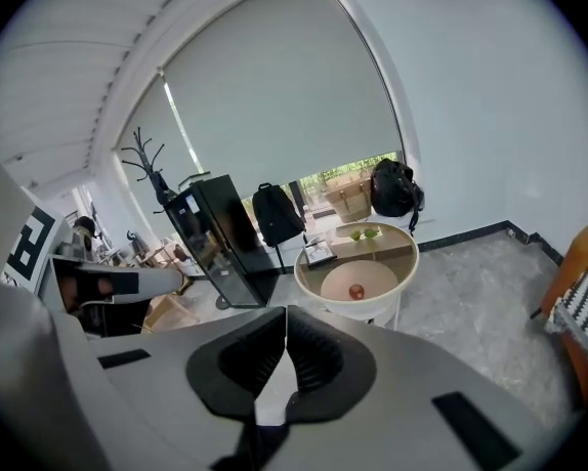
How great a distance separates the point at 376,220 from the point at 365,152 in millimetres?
541

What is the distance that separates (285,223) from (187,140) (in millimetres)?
1387

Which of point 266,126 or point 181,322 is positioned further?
point 181,322

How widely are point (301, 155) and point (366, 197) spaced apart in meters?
0.613

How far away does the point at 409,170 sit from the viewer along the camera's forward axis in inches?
35.00

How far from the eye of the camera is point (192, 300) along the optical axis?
1740 millimetres

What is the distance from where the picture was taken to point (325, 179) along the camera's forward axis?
54.67 inches

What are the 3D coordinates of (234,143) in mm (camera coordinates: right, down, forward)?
(-545, -842, 1229)

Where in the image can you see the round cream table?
[365,309]

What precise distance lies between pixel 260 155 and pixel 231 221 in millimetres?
650

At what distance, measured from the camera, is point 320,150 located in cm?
113.2

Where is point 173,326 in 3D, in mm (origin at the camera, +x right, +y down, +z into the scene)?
(-1378, 1081, 1379)

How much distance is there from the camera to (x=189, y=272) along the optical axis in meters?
2.064

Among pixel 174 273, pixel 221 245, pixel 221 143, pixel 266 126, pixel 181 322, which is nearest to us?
pixel 174 273

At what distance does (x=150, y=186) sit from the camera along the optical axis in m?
1.677

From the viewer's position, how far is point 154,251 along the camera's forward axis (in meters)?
1.824

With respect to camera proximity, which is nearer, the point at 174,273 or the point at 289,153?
the point at 174,273

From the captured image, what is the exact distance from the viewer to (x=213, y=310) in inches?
57.41
